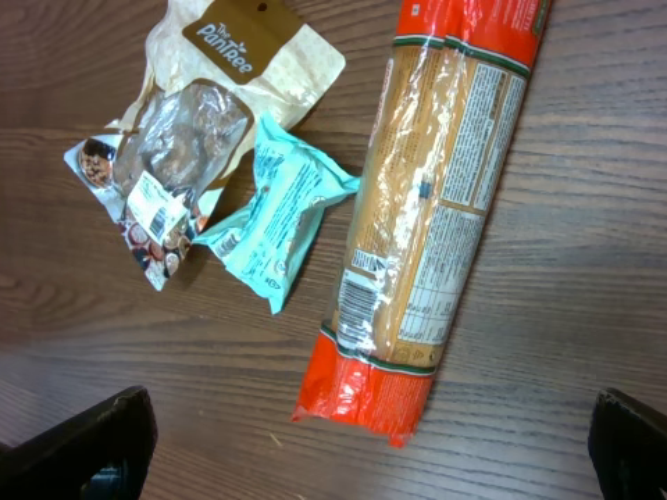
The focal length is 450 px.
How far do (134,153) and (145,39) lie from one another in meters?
0.109

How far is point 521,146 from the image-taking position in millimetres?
260

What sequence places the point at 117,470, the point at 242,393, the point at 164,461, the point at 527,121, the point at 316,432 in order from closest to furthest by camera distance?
1. the point at 117,470
2. the point at 527,121
3. the point at 316,432
4. the point at 242,393
5. the point at 164,461

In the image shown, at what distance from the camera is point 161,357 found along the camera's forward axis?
41.6 centimetres

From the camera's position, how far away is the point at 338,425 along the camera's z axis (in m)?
0.331

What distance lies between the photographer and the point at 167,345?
0.413 meters

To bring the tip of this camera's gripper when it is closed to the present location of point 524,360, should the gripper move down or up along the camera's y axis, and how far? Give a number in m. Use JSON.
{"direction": "down", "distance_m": 0.033}

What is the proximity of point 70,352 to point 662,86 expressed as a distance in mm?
546

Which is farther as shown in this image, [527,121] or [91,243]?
[91,243]

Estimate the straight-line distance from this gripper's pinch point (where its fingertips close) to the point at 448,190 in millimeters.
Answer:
172

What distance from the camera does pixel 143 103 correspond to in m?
0.373

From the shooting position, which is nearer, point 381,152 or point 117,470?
point 117,470

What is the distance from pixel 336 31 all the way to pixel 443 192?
15.3 cm

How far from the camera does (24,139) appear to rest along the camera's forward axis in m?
0.501

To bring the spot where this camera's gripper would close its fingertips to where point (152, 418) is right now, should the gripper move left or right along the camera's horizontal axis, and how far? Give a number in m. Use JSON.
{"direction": "left", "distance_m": 0.045}

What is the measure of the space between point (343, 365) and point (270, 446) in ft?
0.457

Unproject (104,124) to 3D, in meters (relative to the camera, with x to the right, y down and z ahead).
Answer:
(-0.213, -0.118, 0.437)

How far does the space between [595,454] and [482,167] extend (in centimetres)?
18.1

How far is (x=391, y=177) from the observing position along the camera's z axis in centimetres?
25.0

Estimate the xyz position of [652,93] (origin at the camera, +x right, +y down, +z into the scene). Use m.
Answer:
(0.171, -0.084, 0.226)

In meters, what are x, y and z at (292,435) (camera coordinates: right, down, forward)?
(-0.031, 0.143, 0.351)

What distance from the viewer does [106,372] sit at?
17.90 inches

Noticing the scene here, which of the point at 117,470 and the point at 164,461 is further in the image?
the point at 164,461

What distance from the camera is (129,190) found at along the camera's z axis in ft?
1.271

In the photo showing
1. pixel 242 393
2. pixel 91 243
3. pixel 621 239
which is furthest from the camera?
pixel 91 243

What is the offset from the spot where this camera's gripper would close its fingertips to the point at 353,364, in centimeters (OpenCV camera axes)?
(0.5, 3.3, 17.2)

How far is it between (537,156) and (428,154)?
70 mm
